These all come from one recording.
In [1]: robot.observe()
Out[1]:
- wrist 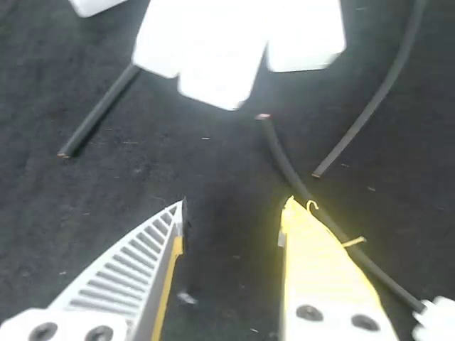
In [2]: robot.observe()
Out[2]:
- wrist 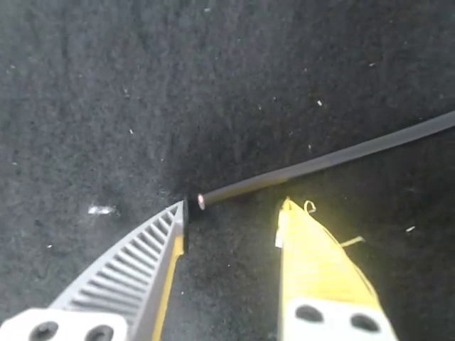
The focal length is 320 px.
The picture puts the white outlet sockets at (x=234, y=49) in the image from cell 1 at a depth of 140 millimetres.
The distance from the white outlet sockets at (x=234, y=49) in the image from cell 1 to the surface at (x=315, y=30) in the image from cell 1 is 39 millimetres.
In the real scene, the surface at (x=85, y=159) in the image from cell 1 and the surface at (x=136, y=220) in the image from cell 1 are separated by 37 millimetres, point to point.
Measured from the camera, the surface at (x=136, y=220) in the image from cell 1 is 152 millimetres away.
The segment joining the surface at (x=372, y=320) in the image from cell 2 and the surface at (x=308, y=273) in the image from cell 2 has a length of 18 millimetres.
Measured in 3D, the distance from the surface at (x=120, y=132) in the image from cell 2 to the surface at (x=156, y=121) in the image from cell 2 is 14 millimetres.
